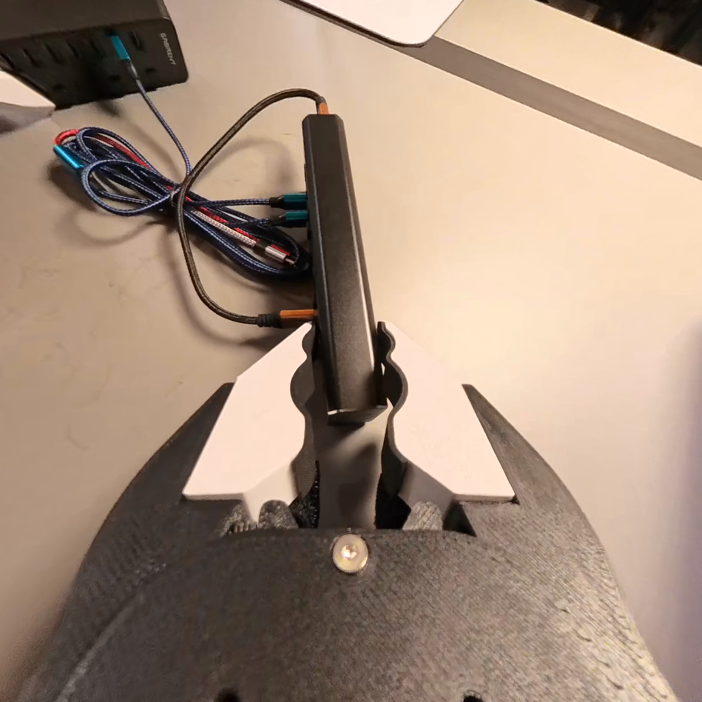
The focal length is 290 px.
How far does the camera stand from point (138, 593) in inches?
1.78

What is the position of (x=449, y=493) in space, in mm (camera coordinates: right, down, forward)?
(21, 31, 64)

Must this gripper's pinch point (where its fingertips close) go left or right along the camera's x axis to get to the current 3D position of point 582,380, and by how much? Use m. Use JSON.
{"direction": "right", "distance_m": 0.142}

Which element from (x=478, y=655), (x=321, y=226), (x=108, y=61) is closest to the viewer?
(x=478, y=655)

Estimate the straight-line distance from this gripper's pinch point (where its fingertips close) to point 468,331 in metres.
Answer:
0.081

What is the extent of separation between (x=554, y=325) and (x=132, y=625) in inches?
8.97

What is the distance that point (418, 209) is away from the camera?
0.704 feet

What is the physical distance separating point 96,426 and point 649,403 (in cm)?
30.9

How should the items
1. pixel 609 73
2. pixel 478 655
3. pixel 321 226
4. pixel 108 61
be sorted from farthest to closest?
pixel 609 73 → pixel 108 61 → pixel 321 226 → pixel 478 655

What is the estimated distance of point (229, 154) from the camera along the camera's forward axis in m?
0.216

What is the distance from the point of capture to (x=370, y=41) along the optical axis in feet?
0.917

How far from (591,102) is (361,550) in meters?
0.417

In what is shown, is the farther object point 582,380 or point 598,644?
point 582,380

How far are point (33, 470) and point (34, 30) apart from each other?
247mm

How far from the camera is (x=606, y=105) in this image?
10.95 inches

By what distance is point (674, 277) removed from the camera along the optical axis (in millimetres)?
213

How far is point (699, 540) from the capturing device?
0.504 feet

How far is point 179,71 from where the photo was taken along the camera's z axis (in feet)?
0.747

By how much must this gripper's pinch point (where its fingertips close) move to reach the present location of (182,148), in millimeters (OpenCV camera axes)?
(-114, -124, 47)

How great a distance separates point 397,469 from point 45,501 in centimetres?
16.7

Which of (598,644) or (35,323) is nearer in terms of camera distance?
(598,644)

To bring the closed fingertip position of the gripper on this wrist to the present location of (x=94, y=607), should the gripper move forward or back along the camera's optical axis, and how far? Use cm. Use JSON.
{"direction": "back", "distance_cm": 10.7}

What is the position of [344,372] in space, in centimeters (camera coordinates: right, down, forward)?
(-0.3, 0.9, 11.9)

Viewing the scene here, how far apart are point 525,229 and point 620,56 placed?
11.25 inches

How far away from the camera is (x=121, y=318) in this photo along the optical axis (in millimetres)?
167

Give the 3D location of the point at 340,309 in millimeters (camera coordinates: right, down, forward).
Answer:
(-4, -18, 129)

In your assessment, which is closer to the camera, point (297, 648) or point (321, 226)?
point (297, 648)
